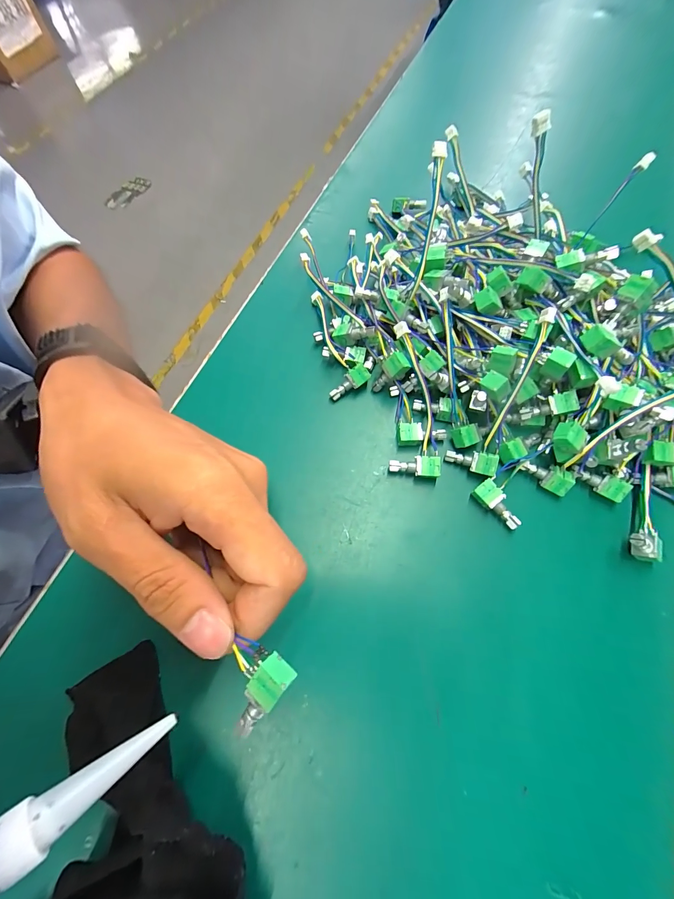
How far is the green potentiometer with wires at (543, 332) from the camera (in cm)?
19.4
